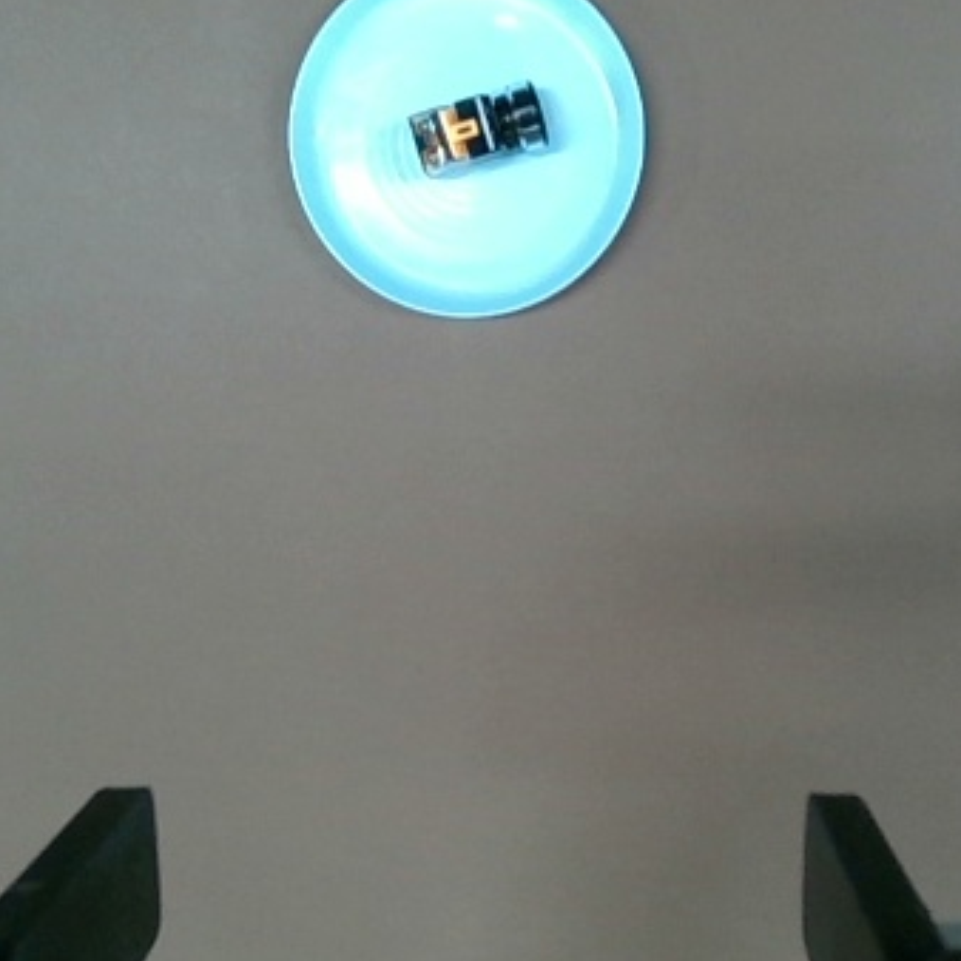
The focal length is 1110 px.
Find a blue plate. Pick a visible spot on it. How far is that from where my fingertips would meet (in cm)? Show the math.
Where the fingertips would meet: pixel (480, 855), depth ≈ 16.4 cm
Blue plate: pixel (487, 240), depth ≈ 59.1 cm
Forward = object depth − fingertip depth = 59.1 − 16.4 = 42.7 cm
Right of the fingertips ≈ -2.3 cm
Down from the fingertips ≈ -16.8 cm
Total distance = √(forward² + right² + down²) = √(42.7² + (-2.3)² + (-16.8)²) = 45.9 cm
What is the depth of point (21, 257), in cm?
60.4
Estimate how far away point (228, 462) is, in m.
0.618
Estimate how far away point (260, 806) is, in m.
0.648
